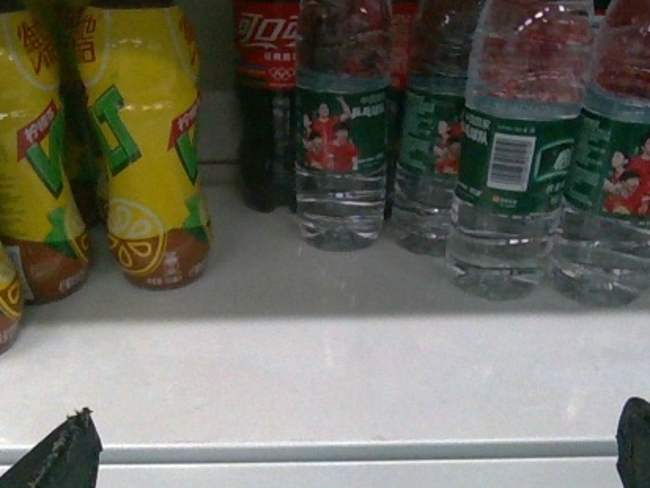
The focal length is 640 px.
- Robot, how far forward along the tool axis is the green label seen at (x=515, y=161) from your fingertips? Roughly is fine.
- Around 11 in.
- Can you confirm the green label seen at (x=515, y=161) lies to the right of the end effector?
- Yes.
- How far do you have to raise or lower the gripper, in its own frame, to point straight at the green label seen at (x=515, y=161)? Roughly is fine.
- Down by 2 in.
